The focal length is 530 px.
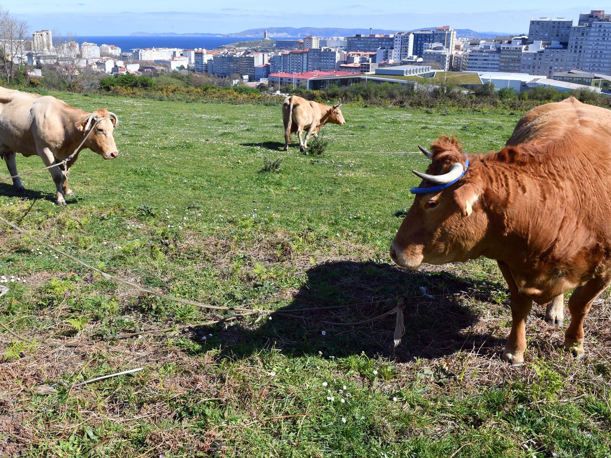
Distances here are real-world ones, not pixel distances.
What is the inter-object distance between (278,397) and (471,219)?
2.35 meters

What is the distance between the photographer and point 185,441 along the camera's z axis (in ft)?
14.2

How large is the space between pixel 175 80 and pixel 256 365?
7383cm

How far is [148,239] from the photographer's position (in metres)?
8.78

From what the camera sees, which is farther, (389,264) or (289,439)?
(389,264)

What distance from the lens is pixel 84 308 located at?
6.27m

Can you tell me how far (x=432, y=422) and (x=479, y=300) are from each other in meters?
2.67

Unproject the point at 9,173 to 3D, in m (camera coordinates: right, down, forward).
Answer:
(-7.72, -1.46, 13.28)

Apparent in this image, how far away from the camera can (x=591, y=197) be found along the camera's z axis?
16.5 ft

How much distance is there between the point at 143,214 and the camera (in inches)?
398

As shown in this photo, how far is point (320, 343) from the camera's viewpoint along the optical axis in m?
5.93

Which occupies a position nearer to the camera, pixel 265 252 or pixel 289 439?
pixel 289 439

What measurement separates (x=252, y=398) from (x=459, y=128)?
81.5 feet

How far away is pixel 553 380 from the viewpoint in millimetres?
5211

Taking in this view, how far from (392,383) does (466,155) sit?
226 centimetres

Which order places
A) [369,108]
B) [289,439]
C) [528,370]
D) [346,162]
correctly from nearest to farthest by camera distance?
[289,439], [528,370], [346,162], [369,108]

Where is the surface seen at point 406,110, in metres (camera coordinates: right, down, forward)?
(7.17, -8.51, 38.77)

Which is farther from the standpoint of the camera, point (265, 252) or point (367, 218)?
point (367, 218)

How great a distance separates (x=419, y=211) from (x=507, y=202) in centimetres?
72

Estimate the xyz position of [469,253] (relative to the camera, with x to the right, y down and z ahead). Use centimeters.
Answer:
(147, 22, 499)

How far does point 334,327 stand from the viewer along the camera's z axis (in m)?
6.26

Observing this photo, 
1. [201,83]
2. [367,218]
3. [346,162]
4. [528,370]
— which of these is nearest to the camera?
[528,370]

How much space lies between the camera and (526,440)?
462 centimetres
